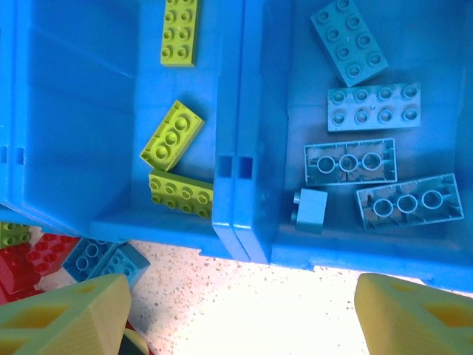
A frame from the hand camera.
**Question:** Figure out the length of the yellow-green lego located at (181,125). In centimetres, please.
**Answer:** 6.4

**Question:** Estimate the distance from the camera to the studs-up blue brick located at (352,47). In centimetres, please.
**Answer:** 21.8

